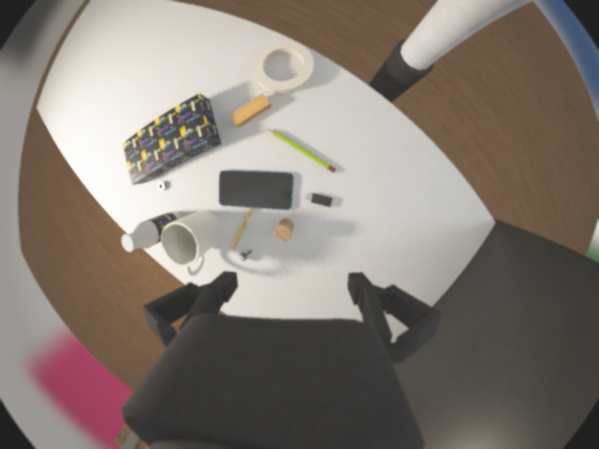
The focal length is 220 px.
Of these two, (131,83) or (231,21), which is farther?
(131,83)

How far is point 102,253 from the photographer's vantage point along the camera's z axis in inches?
57.51

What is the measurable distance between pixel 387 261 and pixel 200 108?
0.477 meters

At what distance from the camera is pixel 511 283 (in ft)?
0.891

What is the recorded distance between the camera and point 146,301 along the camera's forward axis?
1.543 m

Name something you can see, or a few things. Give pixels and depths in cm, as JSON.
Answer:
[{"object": "phone", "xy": [255, 189], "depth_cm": 39.4}, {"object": "cylinder", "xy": [284, 229], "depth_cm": 36.3}, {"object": "bolt", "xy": [244, 255], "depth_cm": 42.3}, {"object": "USB stick", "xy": [319, 199], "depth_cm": 39.2}, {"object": "mug", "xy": [184, 242], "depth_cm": 39.7}, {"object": "pencil", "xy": [303, 151], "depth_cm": 37.2}]

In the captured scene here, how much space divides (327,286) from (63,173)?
2.891 meters

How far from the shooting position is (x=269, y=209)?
410mm

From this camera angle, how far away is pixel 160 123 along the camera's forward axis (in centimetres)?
33.2

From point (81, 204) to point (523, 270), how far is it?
9.374 feet

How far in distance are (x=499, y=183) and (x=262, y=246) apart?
1808 millimetres

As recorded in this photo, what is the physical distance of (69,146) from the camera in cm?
38.8

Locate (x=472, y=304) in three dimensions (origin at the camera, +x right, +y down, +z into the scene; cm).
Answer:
(37.9, 17.6, 34.3)

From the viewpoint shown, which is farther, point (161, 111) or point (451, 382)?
point (161, 111)

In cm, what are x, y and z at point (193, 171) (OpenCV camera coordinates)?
(-21.9, -10.9, 39.8)

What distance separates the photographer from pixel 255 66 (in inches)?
12.62

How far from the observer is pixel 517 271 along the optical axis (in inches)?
10.66

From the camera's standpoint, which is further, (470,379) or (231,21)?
(231,21)
